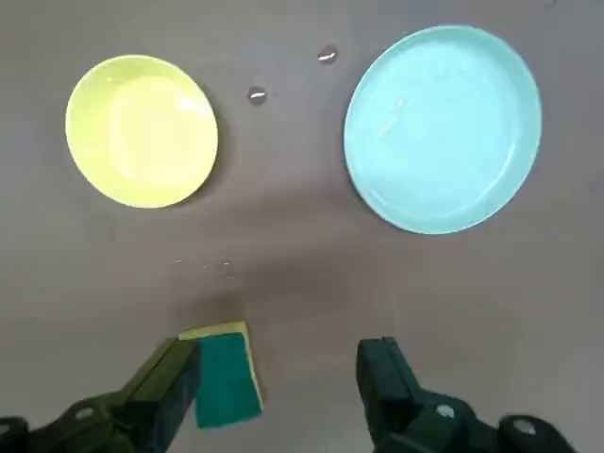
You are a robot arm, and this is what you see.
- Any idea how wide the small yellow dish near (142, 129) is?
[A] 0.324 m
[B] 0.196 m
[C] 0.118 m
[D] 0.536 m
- [C] 0.118 m
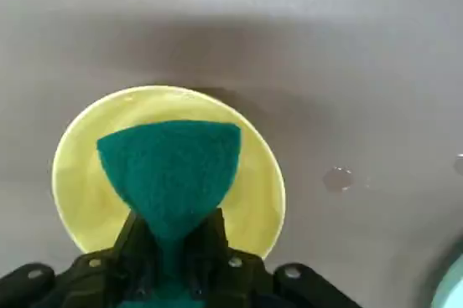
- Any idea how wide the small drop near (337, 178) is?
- 0.017 m.
